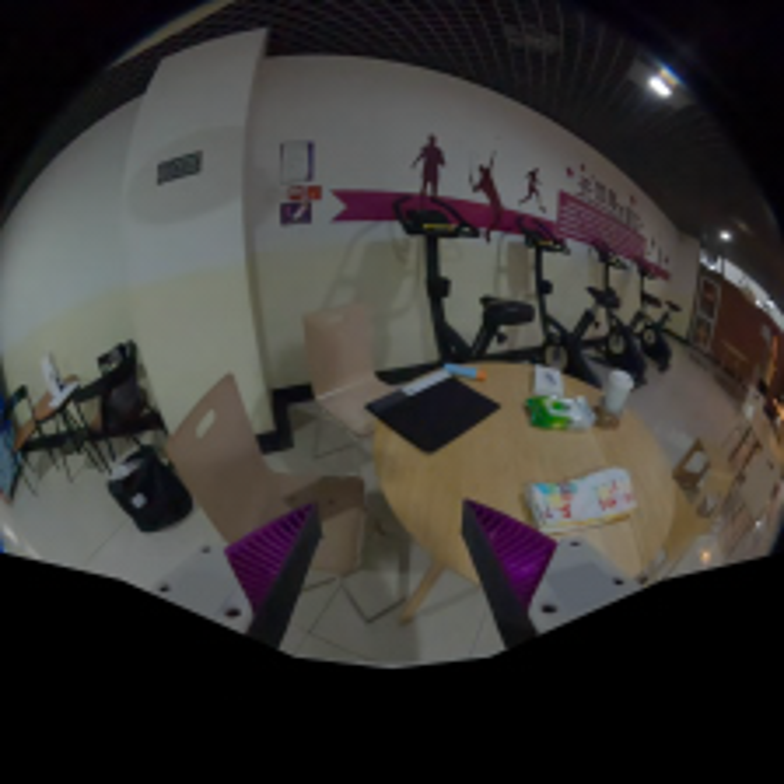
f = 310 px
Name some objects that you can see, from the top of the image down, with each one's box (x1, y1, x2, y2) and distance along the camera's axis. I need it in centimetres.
exercise bike: [392, 196, 536, 364]; 163.3 cm
exercise bike: [518, 217, 602, 388]; 221.8 cm
exercise bike: [584, 242, 648, 385]; 282.2 cm
wooden chair: [304, 304, 392, 444]; 151.9 cm
white cup: [602, 371, 634, 416]; 75.0 cm
wooden chair: [164, 374, 374, 620]; 75.5 cm
black mat: [368, 378, 500, 452]; 82.1 cm
green wipes pack: [525, 396, 595, 430]; 78.3 cm
black bag: [108, 444, 192, 532]; 106.9 cm

